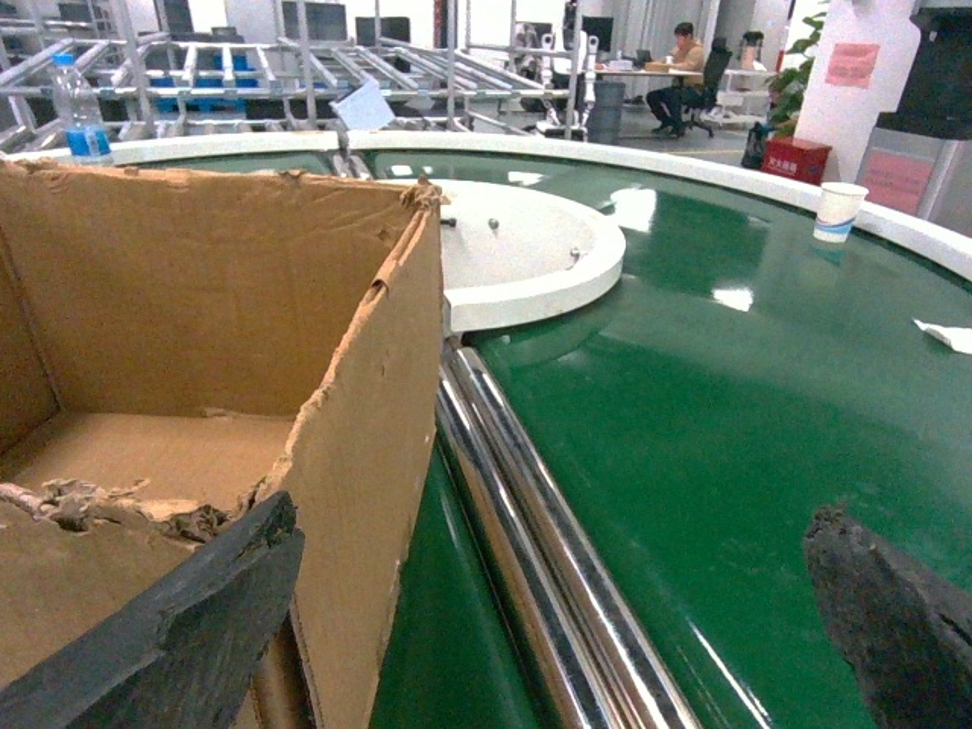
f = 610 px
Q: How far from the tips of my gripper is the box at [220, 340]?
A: 420 mm
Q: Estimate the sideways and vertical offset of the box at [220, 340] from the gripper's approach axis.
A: 221 mm to the left, then 136 mm down
